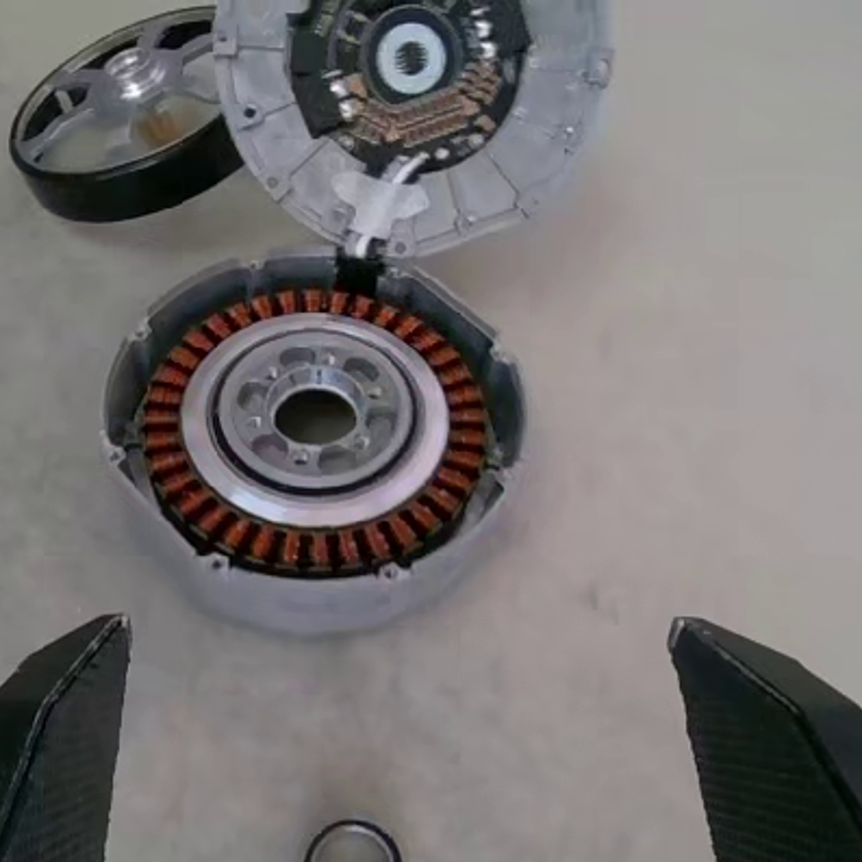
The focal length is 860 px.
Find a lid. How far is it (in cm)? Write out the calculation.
Position in the image: (411, 129)
Edge pixels: (231, 129), (587, 129)
Size in pixels = 587 - 231 = 356 px
Real size: about 8.5 cm
Distance from the camera = focal length * real size / size in pixels = 860 * 8.5 / 356 = 20.5 cm
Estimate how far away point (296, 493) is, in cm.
18.1
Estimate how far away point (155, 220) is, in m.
0.26
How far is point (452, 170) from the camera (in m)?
0.21
